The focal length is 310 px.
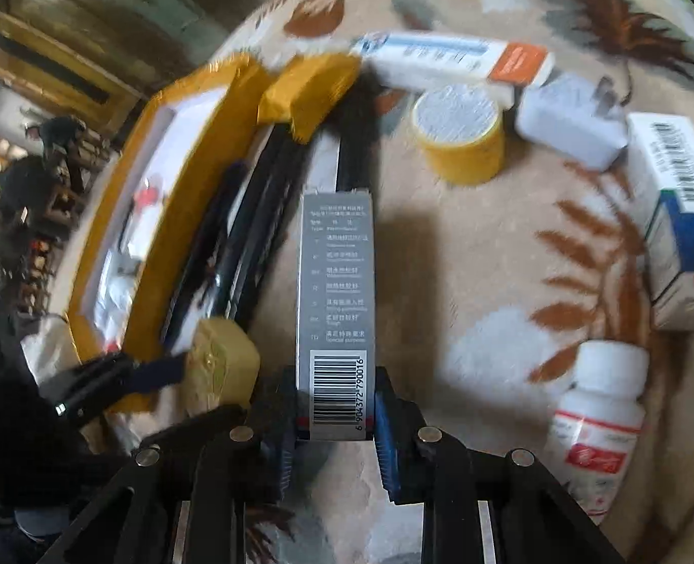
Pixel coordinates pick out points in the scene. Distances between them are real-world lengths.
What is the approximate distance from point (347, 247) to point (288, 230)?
0.252 ft

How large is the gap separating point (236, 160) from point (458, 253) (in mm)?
172

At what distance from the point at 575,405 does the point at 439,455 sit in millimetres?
58

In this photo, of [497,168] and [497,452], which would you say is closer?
[497,452]

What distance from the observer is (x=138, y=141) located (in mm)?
310

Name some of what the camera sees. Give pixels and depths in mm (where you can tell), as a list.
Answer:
- long grey box [337,296]: 109 mm
- small white bottle [600,407]

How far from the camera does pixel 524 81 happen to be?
0.096 m

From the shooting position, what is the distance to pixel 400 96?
0.166m

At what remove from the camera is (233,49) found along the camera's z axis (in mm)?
327

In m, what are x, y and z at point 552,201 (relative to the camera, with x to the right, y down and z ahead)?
(0.090, -0.037, 0.113)

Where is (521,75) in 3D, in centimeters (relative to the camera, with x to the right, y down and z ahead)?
(7.5, -8.9, 9.6)

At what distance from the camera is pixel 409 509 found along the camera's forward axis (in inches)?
4.18

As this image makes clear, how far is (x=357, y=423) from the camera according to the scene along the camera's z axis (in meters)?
0.100

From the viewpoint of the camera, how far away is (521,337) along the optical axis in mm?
108

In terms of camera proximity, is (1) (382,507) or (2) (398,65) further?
(2) (398,65)

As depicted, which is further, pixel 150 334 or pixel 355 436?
pixel 150 334

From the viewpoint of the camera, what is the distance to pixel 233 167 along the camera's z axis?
20.5cm

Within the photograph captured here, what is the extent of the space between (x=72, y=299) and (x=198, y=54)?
1714 mm
